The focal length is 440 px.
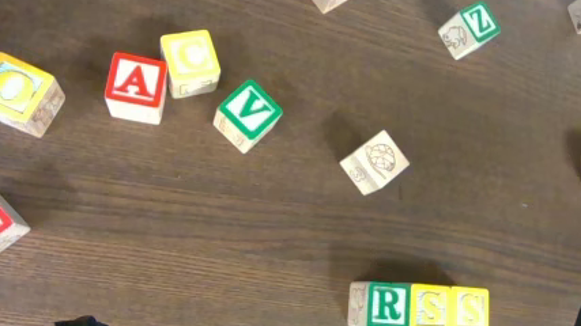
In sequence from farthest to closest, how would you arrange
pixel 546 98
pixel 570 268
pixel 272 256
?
pixel 546 98
pixel 570 268
pixel 272 256

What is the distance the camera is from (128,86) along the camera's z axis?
0.869 ft

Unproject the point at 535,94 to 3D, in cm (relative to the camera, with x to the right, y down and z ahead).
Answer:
(22.2, -6.3, 38.6)

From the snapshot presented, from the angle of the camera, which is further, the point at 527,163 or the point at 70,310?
the point at 527,163

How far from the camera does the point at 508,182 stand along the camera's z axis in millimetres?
354

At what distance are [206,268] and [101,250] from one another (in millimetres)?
61

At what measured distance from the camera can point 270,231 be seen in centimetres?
29.5

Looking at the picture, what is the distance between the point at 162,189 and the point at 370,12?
0.21m

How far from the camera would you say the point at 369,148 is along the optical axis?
0.29m

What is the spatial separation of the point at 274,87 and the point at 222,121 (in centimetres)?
5.5

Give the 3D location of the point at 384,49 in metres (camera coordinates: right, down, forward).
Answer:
(0.076, -0.091, 0.354)

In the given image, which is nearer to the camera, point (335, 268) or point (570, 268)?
point (335, 268)

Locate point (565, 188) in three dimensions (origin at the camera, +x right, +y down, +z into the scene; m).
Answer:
(0.243, 0.022, 0.369)

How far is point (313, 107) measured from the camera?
0.33 meters

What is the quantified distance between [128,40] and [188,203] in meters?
0.12

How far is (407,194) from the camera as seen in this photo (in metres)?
0.33

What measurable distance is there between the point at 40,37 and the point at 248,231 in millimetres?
177

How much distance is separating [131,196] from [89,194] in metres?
0.02

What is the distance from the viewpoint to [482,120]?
36.3 centimetres

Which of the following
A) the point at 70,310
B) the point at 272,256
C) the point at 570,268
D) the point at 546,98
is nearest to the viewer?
the point at 70,310

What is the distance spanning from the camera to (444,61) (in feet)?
1.21

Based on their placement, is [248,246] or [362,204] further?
[362,204]

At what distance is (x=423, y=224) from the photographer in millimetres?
325
